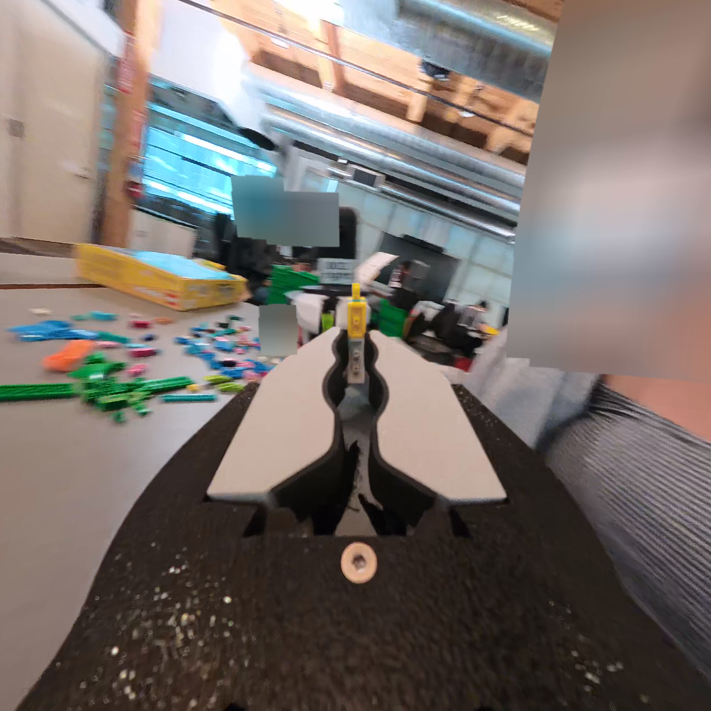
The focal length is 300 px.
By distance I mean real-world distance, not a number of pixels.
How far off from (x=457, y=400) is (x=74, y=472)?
22.1cm

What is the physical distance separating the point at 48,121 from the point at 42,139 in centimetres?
21.1

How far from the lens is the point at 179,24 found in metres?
3.697

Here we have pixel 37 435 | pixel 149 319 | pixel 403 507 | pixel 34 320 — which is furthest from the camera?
pixel 149 319

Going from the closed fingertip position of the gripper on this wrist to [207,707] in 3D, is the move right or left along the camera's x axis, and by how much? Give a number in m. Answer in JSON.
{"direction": "left", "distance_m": 0.019}

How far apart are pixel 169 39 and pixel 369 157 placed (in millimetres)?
2915

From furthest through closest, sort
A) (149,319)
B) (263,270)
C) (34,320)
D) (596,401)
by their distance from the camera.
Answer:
(263,270) > (149,319) > (34,320) > (596,401)

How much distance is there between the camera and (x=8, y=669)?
0.329 ft

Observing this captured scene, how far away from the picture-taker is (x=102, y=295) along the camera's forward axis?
0.481m

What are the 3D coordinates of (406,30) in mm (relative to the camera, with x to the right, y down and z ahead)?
(365, -2334, 2140)

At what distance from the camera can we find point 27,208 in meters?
3.397

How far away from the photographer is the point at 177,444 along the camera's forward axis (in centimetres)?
22.5

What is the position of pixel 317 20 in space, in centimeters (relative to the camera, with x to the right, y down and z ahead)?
(-39.2, -342.7, 304.9)

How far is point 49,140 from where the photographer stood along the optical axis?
3.396 m

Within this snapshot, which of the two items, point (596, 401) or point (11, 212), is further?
point (11, 212)

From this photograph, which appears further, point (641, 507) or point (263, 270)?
point (263, 270)

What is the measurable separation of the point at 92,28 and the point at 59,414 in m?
5.641

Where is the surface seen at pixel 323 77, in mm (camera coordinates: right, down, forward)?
(-422, -3712, 3978)

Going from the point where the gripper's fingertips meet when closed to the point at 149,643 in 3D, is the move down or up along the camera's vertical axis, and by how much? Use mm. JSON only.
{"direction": "down", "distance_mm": 49}

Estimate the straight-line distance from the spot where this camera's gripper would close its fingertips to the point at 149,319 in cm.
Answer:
43.8

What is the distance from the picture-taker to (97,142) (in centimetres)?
392.9

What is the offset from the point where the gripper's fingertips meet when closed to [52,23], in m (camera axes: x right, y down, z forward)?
(-3.123, -3.411, 2.933)

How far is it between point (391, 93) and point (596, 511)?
18.415 feet

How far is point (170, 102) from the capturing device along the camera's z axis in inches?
177.53

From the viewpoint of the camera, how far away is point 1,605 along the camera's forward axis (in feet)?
0.374

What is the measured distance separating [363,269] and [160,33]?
426.3 centimetres
